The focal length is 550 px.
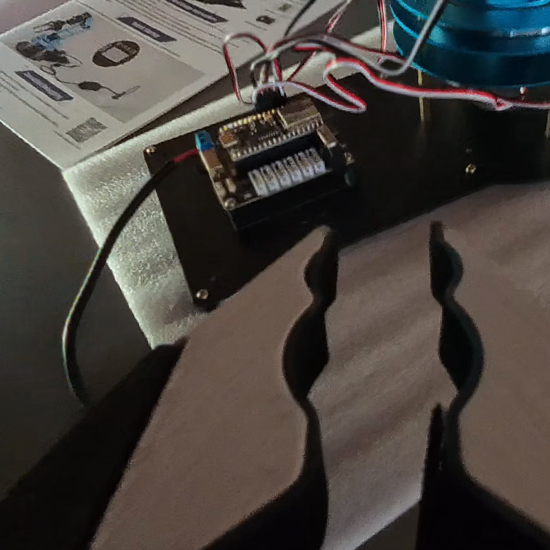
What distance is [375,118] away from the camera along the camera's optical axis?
32.0 cm

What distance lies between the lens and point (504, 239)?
251 mm

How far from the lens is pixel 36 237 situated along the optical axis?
1.118 feet

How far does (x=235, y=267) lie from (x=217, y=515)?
208mm

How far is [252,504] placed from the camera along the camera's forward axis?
0.227ft

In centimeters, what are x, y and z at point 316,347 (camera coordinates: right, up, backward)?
(0.9, -1.4, -10.5)

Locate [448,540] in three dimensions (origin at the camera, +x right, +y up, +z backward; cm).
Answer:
(6.1, -9.3, -18.1)

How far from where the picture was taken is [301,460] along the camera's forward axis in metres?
0.074

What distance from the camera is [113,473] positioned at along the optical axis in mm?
78

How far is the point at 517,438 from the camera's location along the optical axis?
70mm

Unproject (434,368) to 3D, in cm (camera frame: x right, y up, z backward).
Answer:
(6.8, -4.0, -22.1)

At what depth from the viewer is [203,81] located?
409 millimetres

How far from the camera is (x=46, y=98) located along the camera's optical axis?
1.430ft
